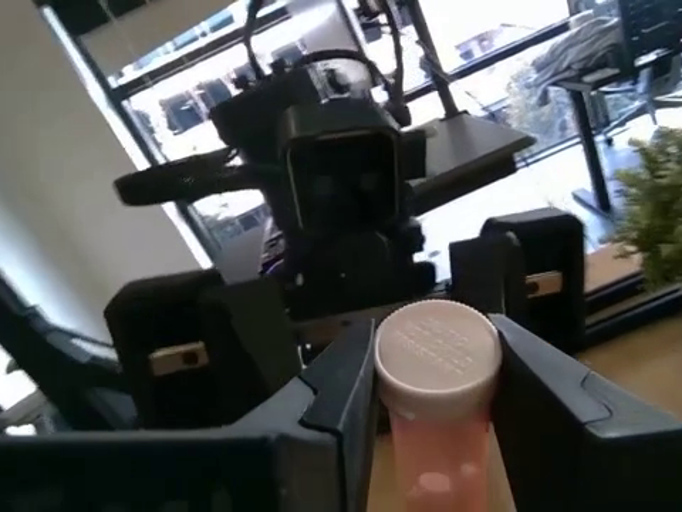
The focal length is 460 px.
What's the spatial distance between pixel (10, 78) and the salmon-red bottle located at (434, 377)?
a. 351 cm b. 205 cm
a

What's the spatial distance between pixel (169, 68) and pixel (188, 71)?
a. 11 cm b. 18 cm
a

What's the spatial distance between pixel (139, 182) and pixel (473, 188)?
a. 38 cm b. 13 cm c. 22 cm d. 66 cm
d

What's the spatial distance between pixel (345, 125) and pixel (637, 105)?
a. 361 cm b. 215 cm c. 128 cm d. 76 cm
a

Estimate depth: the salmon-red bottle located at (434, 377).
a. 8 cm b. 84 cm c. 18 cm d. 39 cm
a

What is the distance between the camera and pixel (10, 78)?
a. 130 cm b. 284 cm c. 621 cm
b

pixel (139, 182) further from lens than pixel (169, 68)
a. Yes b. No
b

